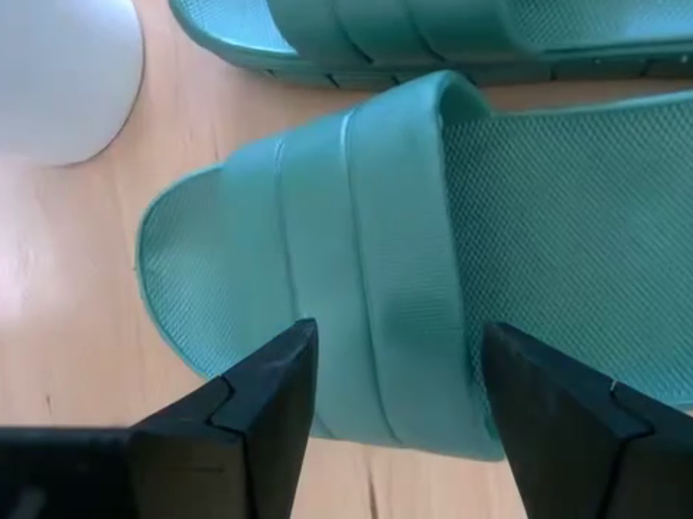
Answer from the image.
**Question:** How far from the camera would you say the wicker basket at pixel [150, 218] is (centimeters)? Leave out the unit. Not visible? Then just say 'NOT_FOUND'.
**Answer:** NOT_FOUND

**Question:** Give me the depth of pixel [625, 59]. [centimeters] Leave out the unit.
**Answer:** 12.6

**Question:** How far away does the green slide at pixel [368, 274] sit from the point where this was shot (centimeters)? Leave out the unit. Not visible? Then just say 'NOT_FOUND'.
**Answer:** 12.1

